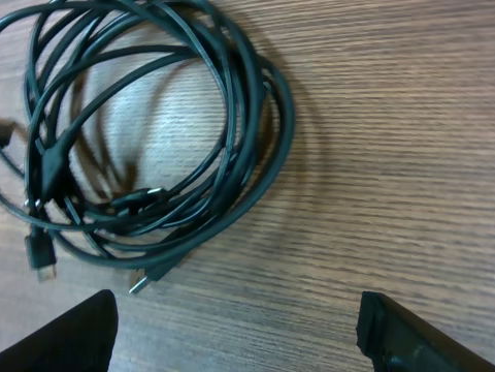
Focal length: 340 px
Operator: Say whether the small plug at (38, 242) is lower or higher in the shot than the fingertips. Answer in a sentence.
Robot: The small plug at (38, 242) is higher in the shot.
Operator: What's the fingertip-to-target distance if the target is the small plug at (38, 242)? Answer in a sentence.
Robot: The separation between the fingertips and the small plug at (38, 242) measures 10.9 cm.
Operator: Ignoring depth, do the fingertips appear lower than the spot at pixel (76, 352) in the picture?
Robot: No.
